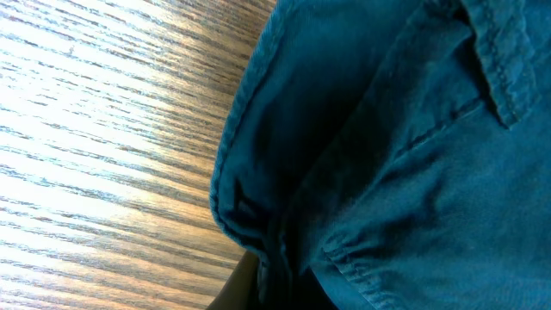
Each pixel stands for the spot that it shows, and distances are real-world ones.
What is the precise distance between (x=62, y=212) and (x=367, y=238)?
0.322ft

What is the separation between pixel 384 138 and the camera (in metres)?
0.082

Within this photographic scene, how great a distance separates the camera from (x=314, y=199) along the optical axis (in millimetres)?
88

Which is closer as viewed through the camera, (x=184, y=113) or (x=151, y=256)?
(x=184, y=113)

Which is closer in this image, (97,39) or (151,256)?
(97,39)

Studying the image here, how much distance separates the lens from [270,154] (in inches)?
3.19

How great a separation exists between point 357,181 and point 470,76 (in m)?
0.044

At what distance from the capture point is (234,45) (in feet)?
0.216

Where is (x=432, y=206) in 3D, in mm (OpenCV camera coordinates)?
(56, 18, 99)

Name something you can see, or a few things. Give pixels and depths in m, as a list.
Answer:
- shorts (386,129): 0.081 m

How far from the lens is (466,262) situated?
118 millimetres

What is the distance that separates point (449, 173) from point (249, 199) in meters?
0.068

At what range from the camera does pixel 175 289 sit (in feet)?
0.333

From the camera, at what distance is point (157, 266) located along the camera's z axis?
0.095 meters

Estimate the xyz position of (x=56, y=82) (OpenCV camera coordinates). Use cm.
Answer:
(-5.0, -1.7, 6.4)

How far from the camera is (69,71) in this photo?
0.063 metres

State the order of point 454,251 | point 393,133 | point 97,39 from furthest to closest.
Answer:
point 454,251 → point 393,133 → point 97,39

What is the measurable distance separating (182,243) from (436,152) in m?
0.087
